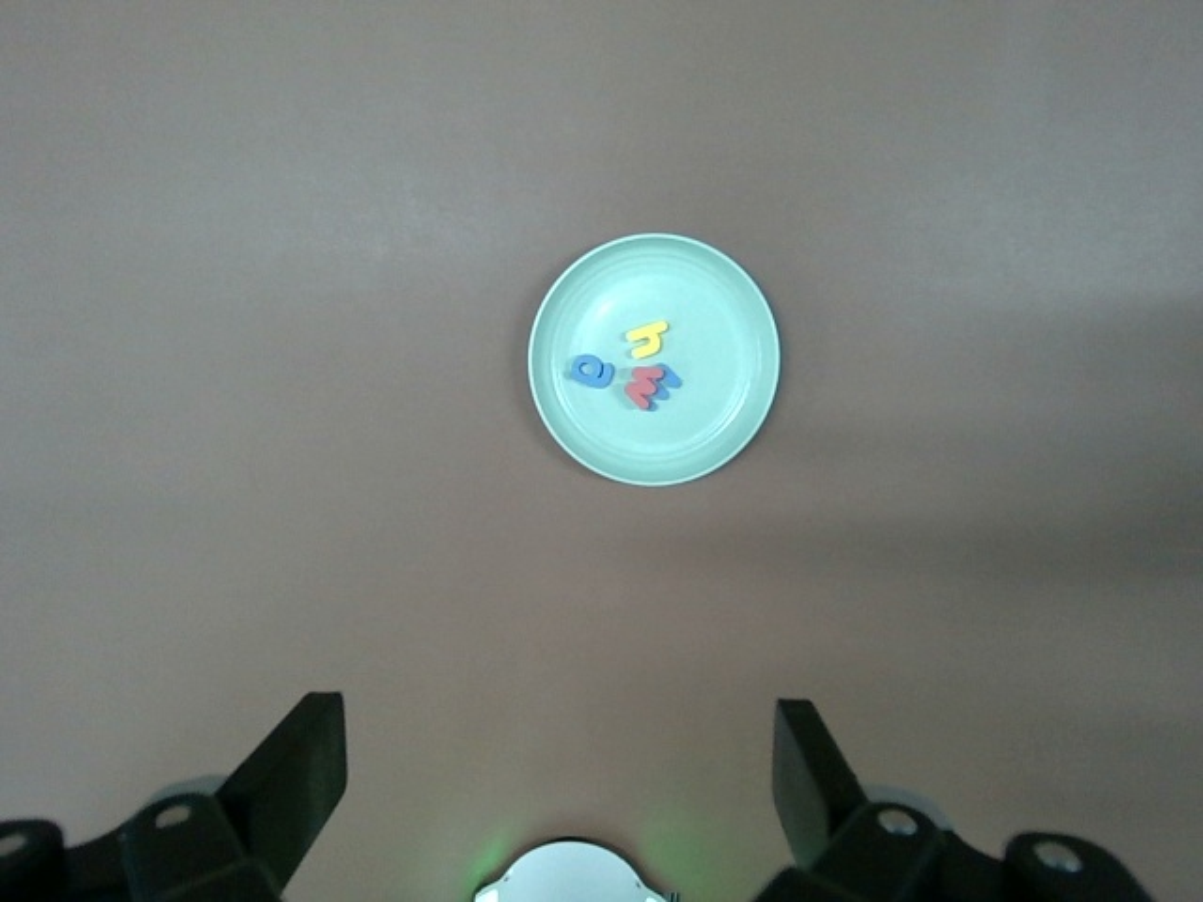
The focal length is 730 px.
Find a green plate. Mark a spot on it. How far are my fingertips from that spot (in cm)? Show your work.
Where the fingertips would meet: pixel (561, 734), depth: about 16.4 cm
Green plate: pixel (662, 431), depth: about 61.1 cm
Ahead = object depth - fingertip depth = 61.1 - 16.4 = 44.7 cm
Right of the fingertips: about 5.6 cm
Down from the fingertips: about -8.6 cm
Distance = sqrt(ahead^2 + right^2 + down^2) = sqrt(44.7^2 + 5.6^2 + (-8.6)^2) = 45.9 cm
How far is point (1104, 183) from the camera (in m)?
0.57
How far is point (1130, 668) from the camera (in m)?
0.66
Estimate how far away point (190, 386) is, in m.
0.61
